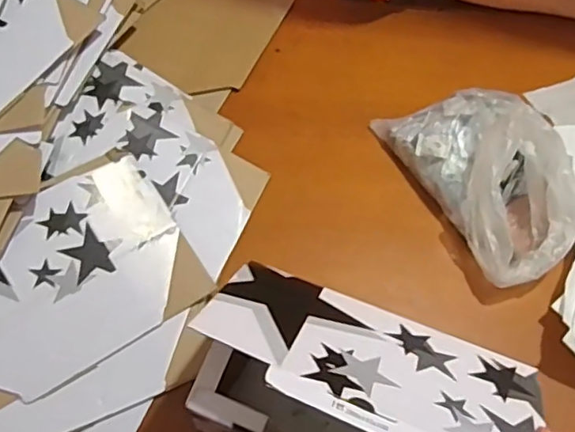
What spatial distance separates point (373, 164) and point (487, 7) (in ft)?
1.361

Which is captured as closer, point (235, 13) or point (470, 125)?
point (470, 125)

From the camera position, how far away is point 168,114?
0.726 metres

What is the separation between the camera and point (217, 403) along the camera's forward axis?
0.493 m

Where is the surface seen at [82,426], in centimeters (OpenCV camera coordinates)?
(-20.1, 20.7, 57.3)

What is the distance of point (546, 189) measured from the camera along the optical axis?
2.204ft

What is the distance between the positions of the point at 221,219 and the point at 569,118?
1.615 feet

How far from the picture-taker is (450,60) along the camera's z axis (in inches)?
35.22

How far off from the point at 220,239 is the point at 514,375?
345 millimetres

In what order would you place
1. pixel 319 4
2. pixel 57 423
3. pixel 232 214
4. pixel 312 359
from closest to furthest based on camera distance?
pixel 312 359 < pixel 57 423 < pixel 232 214 < pixel 319 4

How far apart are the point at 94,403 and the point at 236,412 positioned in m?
0.175

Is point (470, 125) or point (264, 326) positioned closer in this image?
point (264, 326)

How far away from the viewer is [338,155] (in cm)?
73.0

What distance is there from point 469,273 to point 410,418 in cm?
30.2

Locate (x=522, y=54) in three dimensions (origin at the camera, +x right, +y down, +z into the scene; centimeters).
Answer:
(36.9, -25.3, 90.9)

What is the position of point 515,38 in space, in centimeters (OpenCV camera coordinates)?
(36.3, -28.3, 92.3)

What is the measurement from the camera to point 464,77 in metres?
0.886

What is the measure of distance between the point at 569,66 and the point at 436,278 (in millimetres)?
465

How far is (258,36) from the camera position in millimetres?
899

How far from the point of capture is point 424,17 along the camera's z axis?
3.018ft

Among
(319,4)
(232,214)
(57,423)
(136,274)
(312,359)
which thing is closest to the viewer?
(312,359)

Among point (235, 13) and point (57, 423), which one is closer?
point (57, 423)

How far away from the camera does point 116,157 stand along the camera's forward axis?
66.9cm
